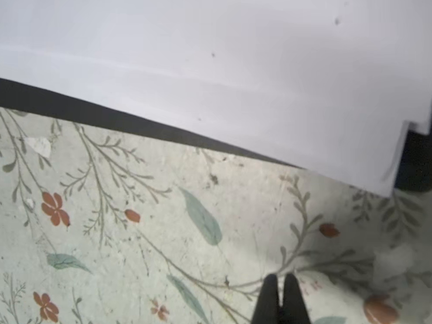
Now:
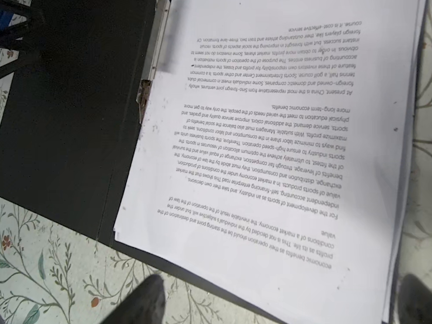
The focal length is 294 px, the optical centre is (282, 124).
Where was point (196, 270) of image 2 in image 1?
[79, 92]
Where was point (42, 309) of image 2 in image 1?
out of view
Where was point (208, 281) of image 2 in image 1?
[105, 106]
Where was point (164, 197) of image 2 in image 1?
out of view
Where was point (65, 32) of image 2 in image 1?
out of view
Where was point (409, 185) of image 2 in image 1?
out of view
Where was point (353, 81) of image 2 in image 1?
out of view
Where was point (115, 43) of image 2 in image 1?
out of view
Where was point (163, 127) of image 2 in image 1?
out of view
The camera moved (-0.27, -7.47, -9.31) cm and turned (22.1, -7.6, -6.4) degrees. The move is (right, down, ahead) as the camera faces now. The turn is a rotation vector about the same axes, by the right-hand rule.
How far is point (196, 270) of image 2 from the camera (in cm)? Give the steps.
Same point in image 1: (79, 92)
Lens distortion: small, but non-square pixels can throw off triangulation
Depth by eye ~ 22.0 cm
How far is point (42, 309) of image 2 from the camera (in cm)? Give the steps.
Same point in image 1: out of view, so can't triangulate
Depth by eye ~ 29.1 cm
